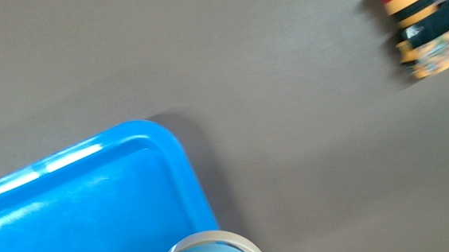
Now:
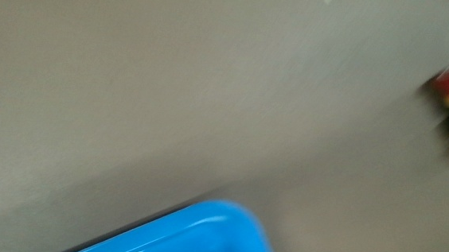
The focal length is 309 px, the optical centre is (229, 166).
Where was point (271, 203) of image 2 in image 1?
[209, 129]
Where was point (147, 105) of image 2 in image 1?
[88, 40]
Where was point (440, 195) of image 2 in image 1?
[394, 117]
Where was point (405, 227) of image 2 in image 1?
[355, 153]
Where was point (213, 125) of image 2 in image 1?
[148, 54]
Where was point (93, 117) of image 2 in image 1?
[43, 54]
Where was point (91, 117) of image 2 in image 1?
[41, 54]
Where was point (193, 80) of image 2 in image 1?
[126, 13]
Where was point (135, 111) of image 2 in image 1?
[78, 46]
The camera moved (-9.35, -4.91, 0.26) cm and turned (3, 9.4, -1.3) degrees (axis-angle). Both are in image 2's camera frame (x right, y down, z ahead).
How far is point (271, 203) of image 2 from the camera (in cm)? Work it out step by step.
Same point in image 1: (209, 129)
Lens distortion: small
Corrected for the turn = (209, 129) rotated by (-3, -9.4, 1.3) degrees = (158, 144)
Disparity in x = 158 - 271 = -113 px
Pixels from centre = 158 - 229 = -71 px
Depth = (focal length × move right - pixels from centre × move ahead) / disparity = (309 × (-9.35) - (-71) × 0.26) / (-113) = (-2889.15 - (-18.46)) / (-113) = -2870.69 / (-113) = 25.4 cm
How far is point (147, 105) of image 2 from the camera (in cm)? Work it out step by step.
Same point in image 1: (88, 40)
Lens distortion: small
Corrected for the turn = (88, 40) rotated by (-3, -9.4, 1.3) degrees = (28, 44)
Disparity in x = 28 - 147 = -119 px
Pixels from centre = 28 - 229 = -201 px
Depth = (focal length × move right - pixels from centre × move ahead) / disparity = (309 × (-9.35) - (-201) × 0.26) / (-119) = (-2889.15 - (-52.26)) / (-119) = -2836.89 / (-119) = 23.8 cm
